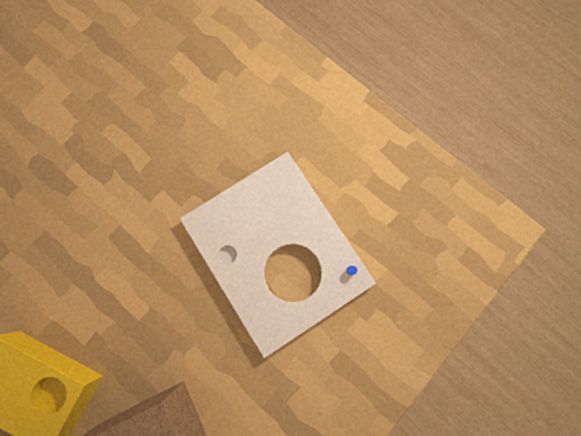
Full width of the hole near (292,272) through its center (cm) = 5.2
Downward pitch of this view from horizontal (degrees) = 81
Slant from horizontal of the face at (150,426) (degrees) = 0
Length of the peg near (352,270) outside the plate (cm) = 0.9
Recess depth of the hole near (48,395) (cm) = 1.3
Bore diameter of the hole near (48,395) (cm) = 2.9
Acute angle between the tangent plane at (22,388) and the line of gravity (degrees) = 90
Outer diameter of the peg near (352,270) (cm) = 0.8
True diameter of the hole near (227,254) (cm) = 1.7
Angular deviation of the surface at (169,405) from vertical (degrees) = 0
